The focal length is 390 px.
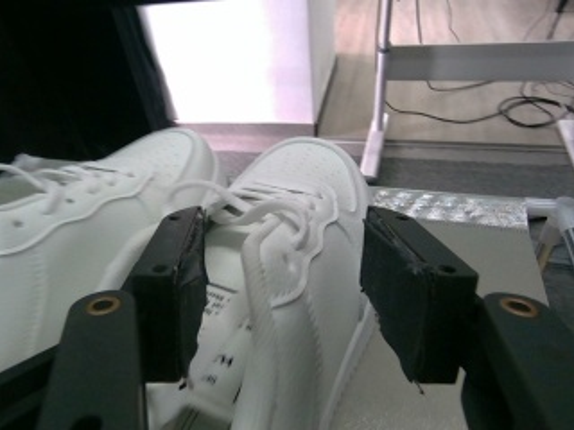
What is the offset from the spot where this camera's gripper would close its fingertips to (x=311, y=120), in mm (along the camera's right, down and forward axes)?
(109, -441, 1703)

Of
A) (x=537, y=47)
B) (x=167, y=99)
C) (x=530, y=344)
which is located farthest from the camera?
(x=167, y=99)

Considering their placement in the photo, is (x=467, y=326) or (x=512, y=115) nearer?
(x=467, y=326)

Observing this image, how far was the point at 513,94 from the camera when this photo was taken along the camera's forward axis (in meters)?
1.985

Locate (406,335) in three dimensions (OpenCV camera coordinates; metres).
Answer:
(0.023, 0.024, 0.078)

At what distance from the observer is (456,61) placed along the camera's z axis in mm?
1583

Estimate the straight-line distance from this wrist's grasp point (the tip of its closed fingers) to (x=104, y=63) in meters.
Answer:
1.395

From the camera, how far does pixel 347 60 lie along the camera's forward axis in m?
2.432

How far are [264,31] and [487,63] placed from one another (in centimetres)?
86.8

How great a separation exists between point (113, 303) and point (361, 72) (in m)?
2.425

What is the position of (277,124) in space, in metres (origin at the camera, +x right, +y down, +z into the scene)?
(-0.050, -0.421, 1.817)

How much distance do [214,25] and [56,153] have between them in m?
0.801

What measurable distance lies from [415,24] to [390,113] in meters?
0.873

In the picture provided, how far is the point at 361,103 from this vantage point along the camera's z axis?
2040 millimetres

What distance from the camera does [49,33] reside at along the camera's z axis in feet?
3.849

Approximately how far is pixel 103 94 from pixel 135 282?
1.488 m

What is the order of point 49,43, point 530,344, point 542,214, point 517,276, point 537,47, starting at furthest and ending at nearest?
point 537,47 > point 49,43 > point 542,214 > point 517,276 > point 530,344

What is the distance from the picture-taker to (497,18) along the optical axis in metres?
2.432

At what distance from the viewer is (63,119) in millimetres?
1385

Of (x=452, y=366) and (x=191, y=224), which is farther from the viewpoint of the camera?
(x=191, y=224)

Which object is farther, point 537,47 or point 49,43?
point 537,47

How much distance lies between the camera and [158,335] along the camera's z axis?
0.243 ft

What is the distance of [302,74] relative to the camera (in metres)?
1.663

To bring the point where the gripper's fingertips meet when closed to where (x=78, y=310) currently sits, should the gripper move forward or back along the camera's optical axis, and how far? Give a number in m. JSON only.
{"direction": "back", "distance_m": 0.047}

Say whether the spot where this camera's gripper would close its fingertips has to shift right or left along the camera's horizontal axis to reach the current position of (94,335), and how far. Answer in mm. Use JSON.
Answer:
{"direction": "left", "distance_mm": 28}

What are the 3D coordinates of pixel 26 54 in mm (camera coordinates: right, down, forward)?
(-864, -533, 1206)

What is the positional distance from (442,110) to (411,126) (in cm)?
20.2
